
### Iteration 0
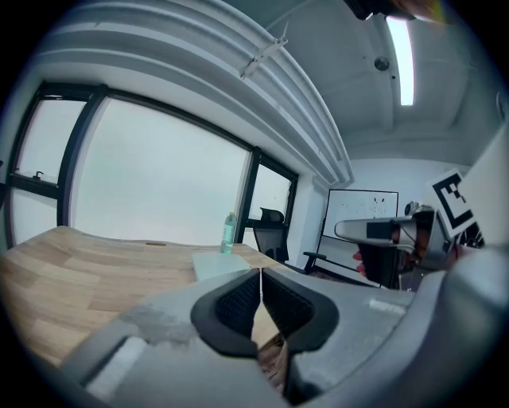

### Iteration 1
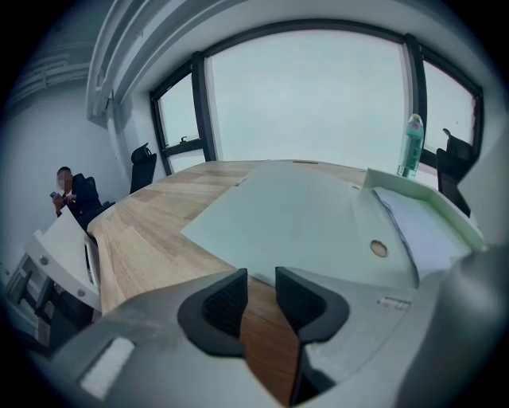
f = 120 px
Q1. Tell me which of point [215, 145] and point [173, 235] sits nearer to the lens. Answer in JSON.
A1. {"answer": "point [173, 235]"}

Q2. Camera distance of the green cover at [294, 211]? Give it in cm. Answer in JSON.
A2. {"answer_cm": 17.9}

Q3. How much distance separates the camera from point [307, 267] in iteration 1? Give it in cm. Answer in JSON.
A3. {"answer_cm": 11.5}

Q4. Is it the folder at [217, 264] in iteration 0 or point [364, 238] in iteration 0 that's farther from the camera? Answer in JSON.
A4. {"answer": "folder at [217, 264] in iteration 0"}

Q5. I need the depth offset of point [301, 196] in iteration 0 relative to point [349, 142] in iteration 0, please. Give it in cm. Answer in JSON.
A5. {"answer_cm": -31.9}

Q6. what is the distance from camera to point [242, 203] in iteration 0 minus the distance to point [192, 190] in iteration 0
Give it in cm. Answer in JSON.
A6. {"answer_cm": 28.8}

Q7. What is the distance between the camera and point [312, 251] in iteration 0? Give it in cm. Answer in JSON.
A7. {"answer_cm": 200.4}

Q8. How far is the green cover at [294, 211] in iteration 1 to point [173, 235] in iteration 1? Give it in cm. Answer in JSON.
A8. {"answer_cm": 19.4}

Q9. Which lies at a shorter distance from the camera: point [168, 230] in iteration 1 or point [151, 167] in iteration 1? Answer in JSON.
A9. {"answer": "point [168, 230] in iteration 1"}

